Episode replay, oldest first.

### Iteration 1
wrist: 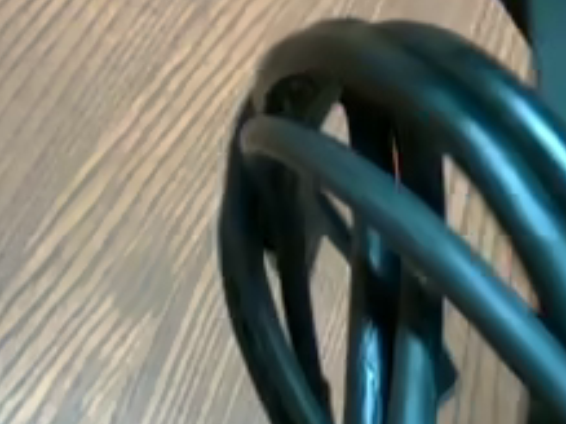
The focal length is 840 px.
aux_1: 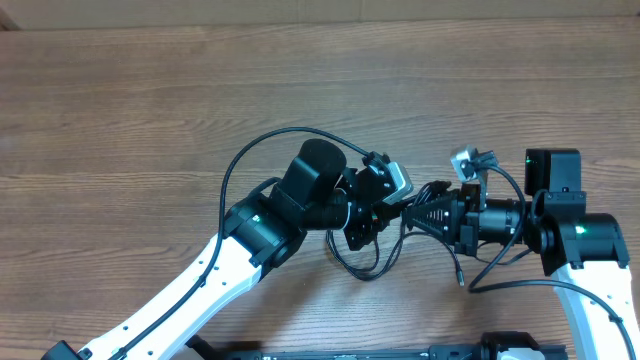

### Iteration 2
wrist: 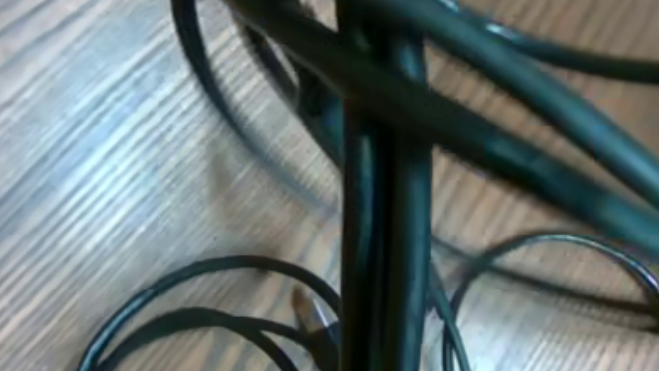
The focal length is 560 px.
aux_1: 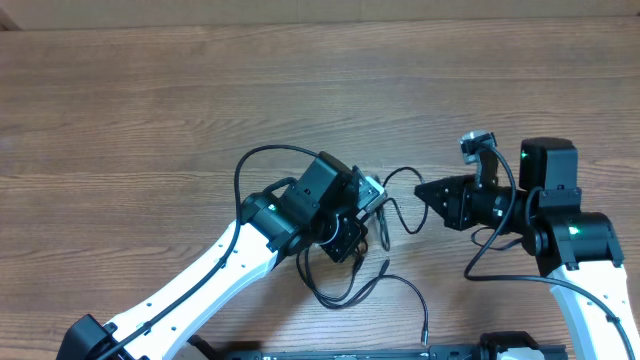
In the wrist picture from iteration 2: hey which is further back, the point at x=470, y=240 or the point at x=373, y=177 The point at x=470, y=240.
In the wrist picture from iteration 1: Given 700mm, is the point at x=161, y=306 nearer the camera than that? Yep.
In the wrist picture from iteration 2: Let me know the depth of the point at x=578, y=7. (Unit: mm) 272mm.
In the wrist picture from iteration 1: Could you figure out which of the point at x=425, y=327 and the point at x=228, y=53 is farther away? The point at x=228, y=53.
